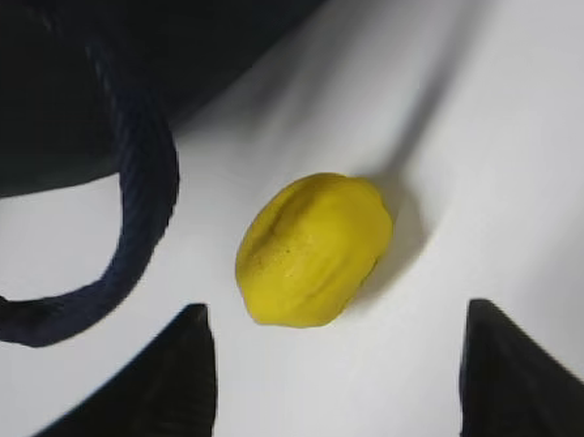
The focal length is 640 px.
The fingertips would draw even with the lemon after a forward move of 98 millimeters.
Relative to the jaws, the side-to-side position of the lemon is 7 millimeters left.
